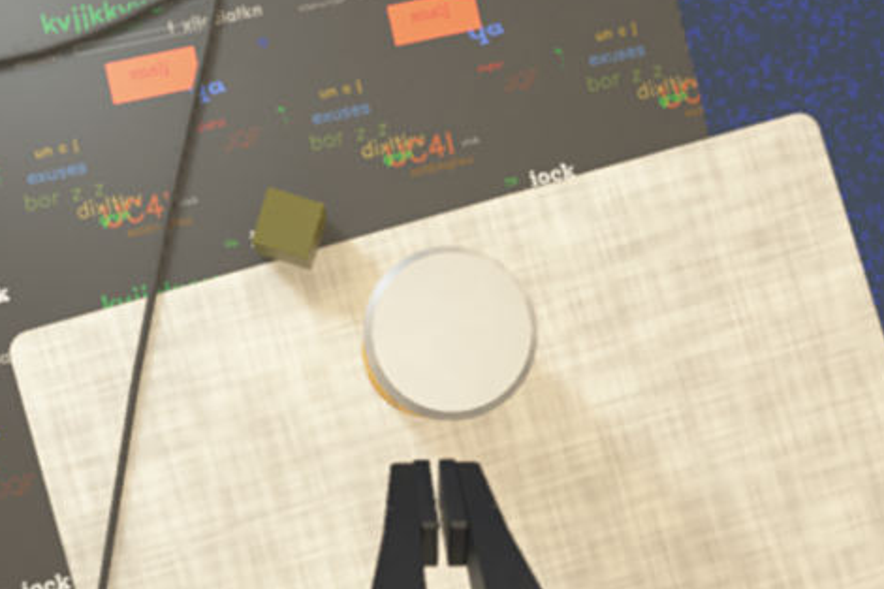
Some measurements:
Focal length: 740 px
Which is nearer to the fingers' tips: the can @ (448, 334) or the cube @ (290, 228)?
A. the cube B. the can
Answer:
B.
camera to the spot at (497, 226) distance pls
A. 420 millimetres B. 146 millimetres C. 248 millimetres D. 713 millimetres
Answer:
A.
I need to center on the spot at (755, 266). Shift left or right?
A. left B. right
Answer:
B.
Please say if the spot at (497, 226) is on the left or right of the tool.
A. left B. right
Answer:
B.
From the tips of the fingers, how far forward along the approach axis is the spot at (755, 266)?
A. 153 millimetres B. 320 millimetres
Answer:
B.
